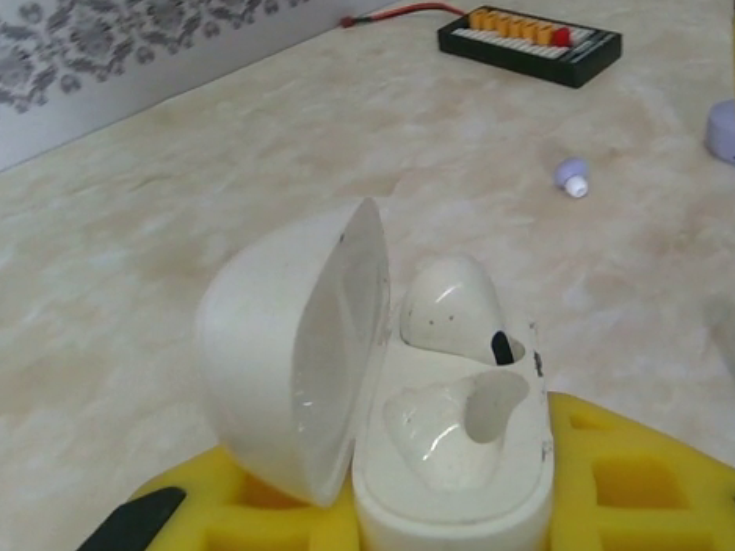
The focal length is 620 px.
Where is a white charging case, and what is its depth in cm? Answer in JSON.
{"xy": [312, 376], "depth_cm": 5.8}
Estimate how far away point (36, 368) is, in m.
0.298
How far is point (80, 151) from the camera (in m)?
0.471
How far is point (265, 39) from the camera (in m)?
0.569
